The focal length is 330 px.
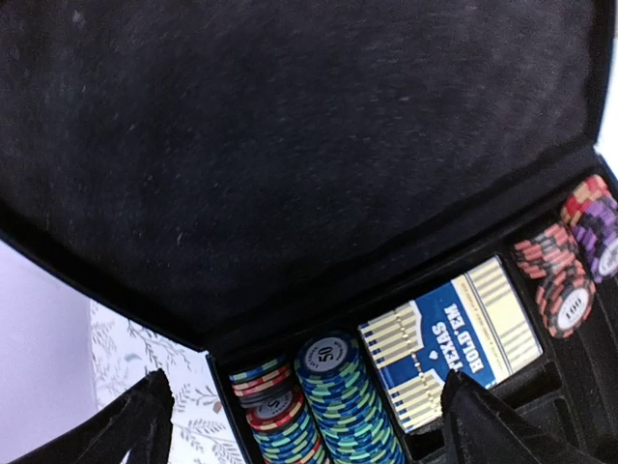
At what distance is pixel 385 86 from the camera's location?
108 mm

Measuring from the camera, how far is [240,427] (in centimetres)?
17.8

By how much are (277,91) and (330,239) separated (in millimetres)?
83

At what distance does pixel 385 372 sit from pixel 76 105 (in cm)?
19.0

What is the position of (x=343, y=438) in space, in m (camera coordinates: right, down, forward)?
(0.021, 0.117, 0.156)

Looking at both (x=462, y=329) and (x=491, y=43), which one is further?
(x=462, y=329)

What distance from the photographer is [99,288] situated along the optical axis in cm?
13.7

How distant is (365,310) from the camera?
0.177 meters

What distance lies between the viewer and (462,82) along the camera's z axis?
0.113 meters

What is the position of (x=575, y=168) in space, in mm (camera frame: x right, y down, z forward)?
(164, -36, 151)

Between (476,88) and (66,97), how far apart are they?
0.153 metres

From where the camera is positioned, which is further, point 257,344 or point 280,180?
point 257,344

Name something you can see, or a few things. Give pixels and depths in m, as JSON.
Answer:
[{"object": "blue deck", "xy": [453, 333], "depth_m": 0.164}]

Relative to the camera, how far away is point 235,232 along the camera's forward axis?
0.469ft

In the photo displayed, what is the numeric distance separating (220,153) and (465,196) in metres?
0.130

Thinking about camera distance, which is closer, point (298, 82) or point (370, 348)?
point (298, 82)

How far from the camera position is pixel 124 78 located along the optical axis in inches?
3.26

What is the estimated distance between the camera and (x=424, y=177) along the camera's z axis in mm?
148
